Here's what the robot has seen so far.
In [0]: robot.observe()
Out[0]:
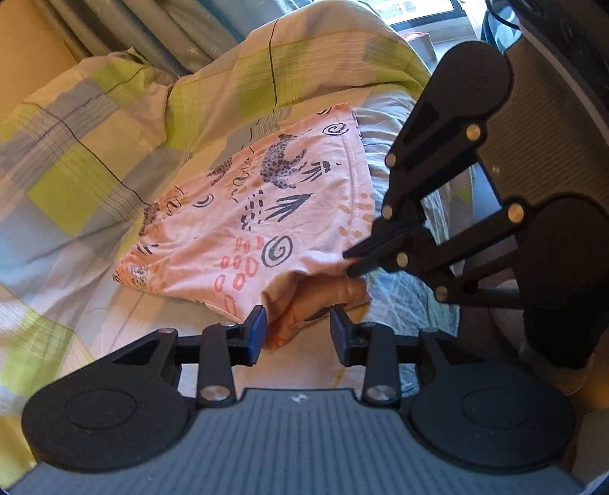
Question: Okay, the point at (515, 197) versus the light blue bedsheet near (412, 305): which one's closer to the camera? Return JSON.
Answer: {"estimate": "point at (515, 197)"}

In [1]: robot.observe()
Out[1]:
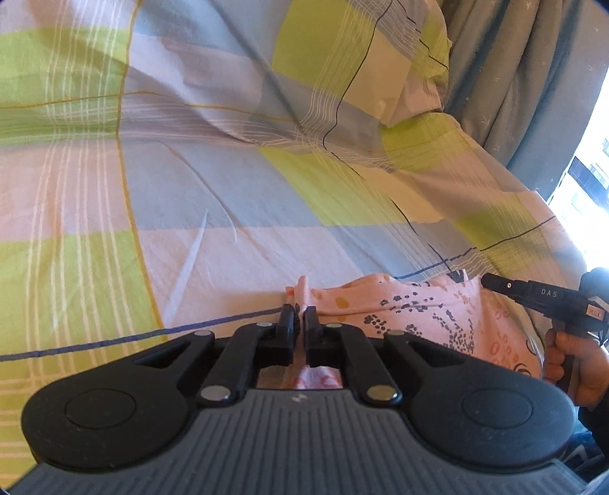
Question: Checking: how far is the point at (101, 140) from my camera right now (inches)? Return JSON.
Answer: {"estimate_in": 8.0}

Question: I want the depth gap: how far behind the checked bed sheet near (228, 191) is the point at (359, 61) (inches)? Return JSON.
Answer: {"estimate_in": 5.1}

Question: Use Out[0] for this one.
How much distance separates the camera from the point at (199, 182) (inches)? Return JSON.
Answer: {"estimate_in": 16.1}

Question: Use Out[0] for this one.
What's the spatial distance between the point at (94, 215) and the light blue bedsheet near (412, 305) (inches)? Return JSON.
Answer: {"estimate_in": 22.6}

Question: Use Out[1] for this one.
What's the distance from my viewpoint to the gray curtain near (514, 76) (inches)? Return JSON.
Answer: {"estimate_in": 16.8}

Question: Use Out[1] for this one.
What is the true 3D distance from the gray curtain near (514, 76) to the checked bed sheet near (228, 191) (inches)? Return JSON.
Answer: {"estimate_in": 26.1}

